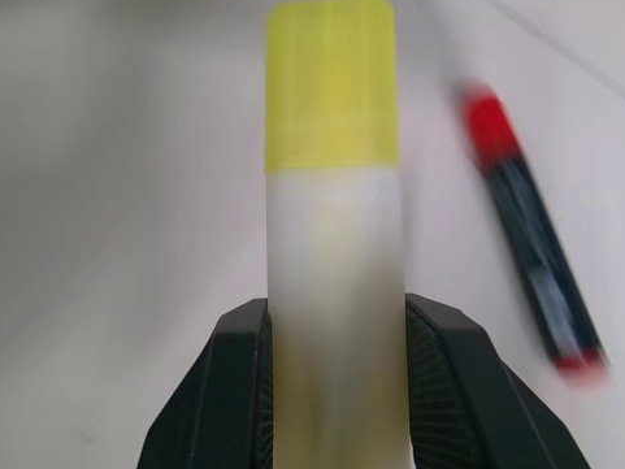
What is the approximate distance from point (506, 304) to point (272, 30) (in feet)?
0.540

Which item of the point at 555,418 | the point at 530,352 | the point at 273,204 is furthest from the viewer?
the point at 530,352

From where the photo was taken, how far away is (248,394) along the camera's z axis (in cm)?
6.5

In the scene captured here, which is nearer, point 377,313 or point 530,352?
point 377,313

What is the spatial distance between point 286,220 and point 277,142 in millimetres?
15

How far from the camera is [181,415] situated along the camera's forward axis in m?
0.064

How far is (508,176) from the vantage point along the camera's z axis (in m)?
0.224

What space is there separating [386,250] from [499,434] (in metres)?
0.037

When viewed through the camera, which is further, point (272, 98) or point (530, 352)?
point (530, 352)

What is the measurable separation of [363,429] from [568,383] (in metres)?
0.167

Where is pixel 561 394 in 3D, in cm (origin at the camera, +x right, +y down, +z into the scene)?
(10.3, 6.6, 21.3)

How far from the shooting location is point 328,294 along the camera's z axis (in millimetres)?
87

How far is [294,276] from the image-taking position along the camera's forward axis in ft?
0.290

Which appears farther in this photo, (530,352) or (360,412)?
(530,352)

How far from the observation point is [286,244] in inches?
3.53

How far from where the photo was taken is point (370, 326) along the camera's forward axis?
0.283ft

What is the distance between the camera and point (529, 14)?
293 mm

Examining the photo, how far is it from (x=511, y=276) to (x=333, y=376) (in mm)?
163

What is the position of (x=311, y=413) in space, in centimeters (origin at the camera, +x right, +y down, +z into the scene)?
(0.0, 3.0, 8.4)

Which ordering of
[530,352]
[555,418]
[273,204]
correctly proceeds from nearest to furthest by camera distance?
[555,418] < [273,204] < [530,352]

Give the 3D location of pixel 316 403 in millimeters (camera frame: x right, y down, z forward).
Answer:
(1, 28, 84)

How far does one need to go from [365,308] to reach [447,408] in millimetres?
23

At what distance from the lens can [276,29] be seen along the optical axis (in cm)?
9.7
